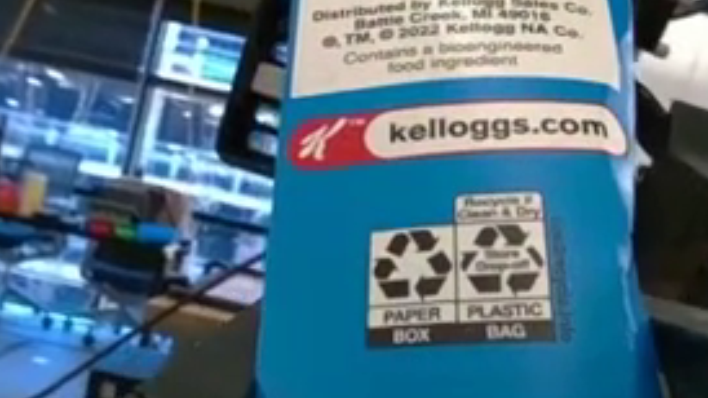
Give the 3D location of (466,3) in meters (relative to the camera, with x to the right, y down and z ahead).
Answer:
(0.013, -0.023, 0.100)

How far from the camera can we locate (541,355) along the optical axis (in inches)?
3.21

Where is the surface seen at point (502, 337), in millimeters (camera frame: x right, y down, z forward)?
(15, 14, 82)

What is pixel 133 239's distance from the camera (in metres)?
4.177

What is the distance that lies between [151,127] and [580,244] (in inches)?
166.38

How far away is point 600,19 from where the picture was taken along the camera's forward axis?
0.100 metres

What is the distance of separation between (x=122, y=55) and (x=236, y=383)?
14.094 ft

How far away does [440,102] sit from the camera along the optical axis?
0.095m

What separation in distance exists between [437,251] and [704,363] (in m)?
0.028

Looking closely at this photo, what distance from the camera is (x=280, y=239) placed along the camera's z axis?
9.0cm

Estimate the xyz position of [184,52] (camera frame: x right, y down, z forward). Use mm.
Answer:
(-846, -729, 4173)

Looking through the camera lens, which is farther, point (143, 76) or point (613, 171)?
point (143, 76)

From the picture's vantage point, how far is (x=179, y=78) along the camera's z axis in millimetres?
4163

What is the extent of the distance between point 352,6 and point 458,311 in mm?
40

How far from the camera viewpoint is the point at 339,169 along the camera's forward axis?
9.2 centimetres

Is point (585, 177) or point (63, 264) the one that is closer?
point (585, 177)

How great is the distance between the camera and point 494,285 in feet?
0.278

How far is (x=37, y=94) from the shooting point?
4135mm

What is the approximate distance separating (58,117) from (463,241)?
14.224 feet

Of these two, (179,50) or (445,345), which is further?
(179,50)

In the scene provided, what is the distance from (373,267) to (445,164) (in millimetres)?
14
